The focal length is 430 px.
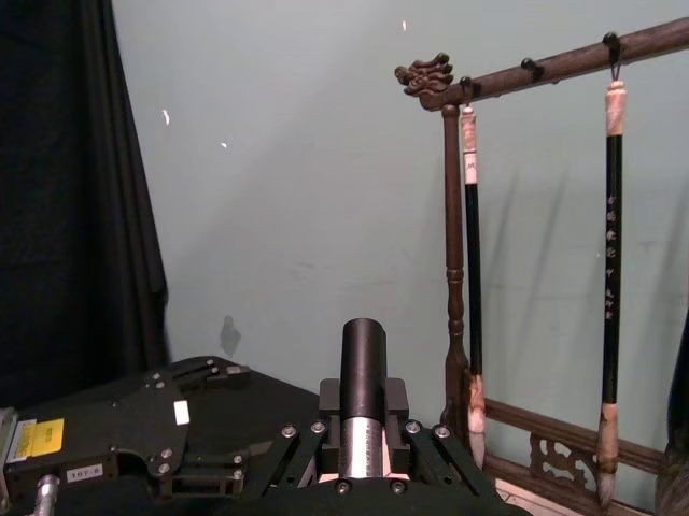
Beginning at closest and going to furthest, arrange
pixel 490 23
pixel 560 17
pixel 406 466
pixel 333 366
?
pixel 406 466, pixel 560 17, pixel 490 23, pixel 333 366

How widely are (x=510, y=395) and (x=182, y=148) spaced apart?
68.7 centimetres

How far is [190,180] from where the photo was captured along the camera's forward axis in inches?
31.00

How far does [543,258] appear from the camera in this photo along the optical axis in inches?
15.03

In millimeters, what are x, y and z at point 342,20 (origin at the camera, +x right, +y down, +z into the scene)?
(1, -281, 499)

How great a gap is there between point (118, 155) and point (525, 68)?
83.5 centimetres

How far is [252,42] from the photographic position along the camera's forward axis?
0.61 metres

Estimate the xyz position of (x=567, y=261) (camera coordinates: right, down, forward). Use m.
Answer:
(0.197, 0.003, 0.368)

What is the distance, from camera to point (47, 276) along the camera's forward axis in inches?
31.55

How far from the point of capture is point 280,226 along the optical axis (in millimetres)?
628

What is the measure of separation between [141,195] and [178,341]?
1.052 ft

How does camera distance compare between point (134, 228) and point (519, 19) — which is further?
point (134, 228)

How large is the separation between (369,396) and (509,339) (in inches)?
12.14

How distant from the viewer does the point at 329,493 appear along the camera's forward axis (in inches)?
3.96

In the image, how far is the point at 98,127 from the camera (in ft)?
2.76

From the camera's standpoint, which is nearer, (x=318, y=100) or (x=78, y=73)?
(x=318, y=100)

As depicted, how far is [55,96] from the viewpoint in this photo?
802 millimetres

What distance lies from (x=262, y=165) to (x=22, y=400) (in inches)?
24.97

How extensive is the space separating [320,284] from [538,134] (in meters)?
0.33

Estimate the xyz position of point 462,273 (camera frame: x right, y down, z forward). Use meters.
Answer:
(0.091, 0.012, 0.321)

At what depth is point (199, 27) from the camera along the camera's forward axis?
698mm

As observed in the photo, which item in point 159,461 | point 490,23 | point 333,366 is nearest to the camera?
point 159,461

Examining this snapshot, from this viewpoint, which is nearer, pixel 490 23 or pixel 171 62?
pixel 490 23
